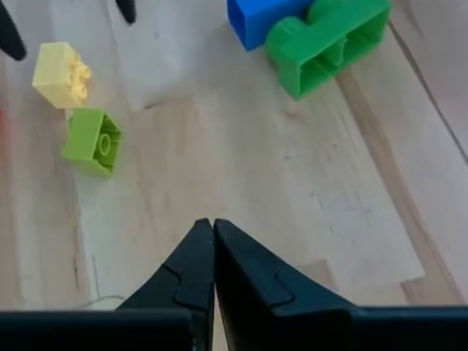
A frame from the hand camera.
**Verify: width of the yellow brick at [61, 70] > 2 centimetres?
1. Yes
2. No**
1

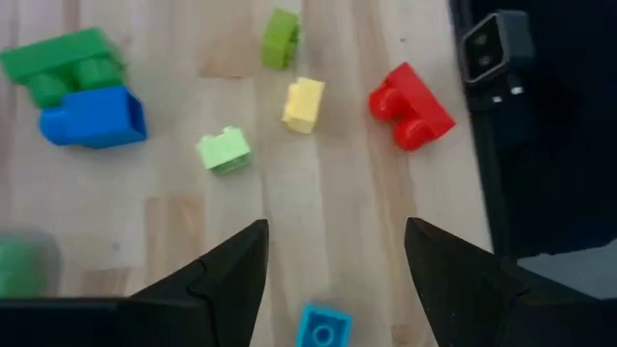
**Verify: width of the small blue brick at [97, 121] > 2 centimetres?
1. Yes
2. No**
1

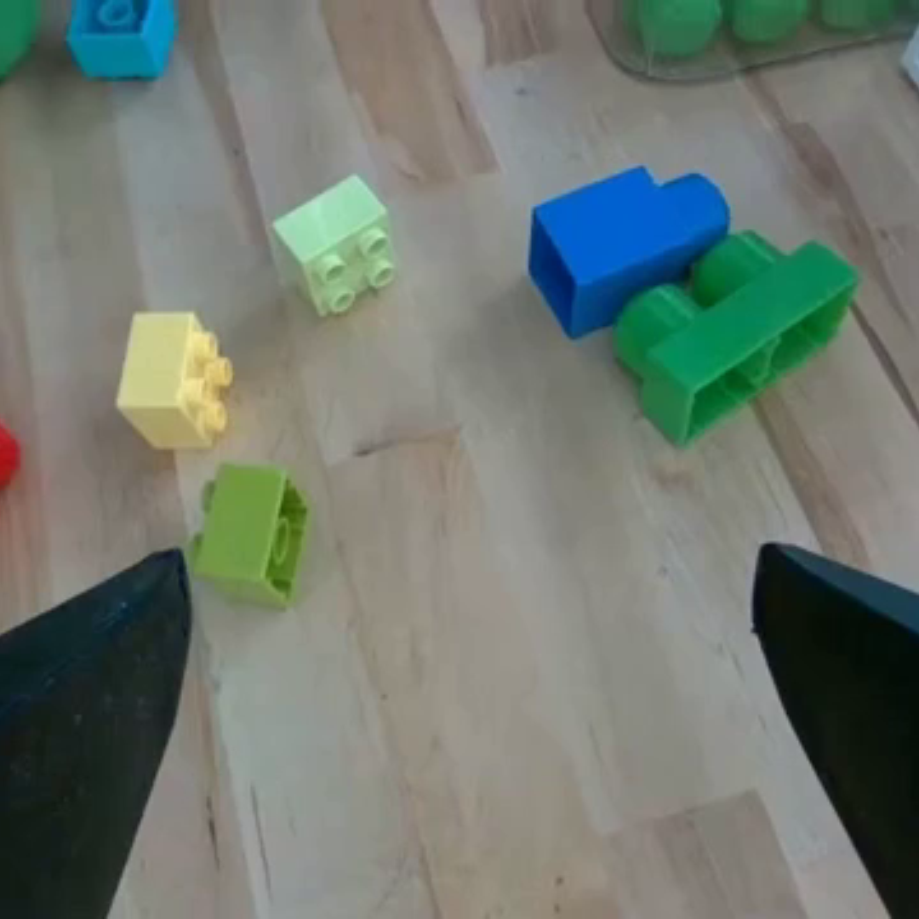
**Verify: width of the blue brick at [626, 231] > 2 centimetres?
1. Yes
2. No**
1

